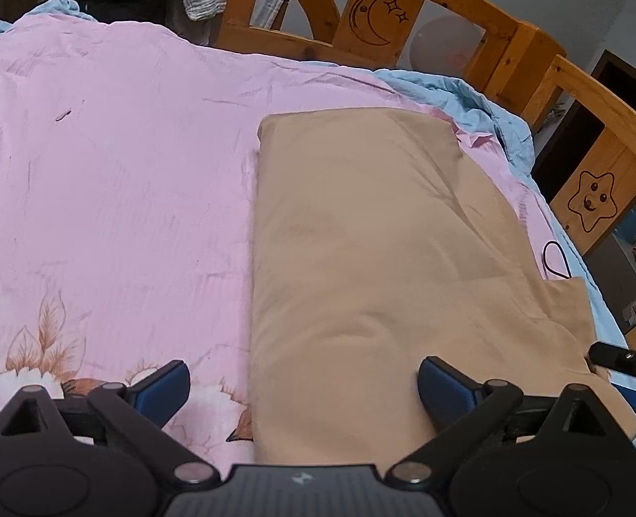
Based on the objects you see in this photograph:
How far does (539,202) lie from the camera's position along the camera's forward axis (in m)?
0.442

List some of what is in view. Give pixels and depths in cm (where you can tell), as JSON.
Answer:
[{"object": "pink quilt", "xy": [98, 177], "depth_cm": 24.5}, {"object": "tan garment", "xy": [364, 253]}]

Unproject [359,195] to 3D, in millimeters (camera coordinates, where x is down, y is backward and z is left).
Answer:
(-36, -213, -24)

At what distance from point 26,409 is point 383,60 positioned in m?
0.674

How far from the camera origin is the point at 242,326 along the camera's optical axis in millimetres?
212

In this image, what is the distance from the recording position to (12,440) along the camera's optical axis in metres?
0.051

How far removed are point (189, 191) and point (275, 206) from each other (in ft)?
0.307

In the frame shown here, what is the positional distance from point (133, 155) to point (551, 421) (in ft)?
1.035

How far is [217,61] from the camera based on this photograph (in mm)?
431

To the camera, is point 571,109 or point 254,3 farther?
point 571,109

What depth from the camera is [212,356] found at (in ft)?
0.632

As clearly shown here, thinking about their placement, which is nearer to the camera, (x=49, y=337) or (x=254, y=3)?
(x=49, y=337)

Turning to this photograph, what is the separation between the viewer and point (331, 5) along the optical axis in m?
0.833

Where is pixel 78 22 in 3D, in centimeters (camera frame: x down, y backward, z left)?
(-34.3, -36.8, 33.5)

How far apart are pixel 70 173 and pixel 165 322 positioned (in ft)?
0.507

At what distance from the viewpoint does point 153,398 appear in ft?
0.349

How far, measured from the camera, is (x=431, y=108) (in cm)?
56.0

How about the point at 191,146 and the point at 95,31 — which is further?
the point at 95,31
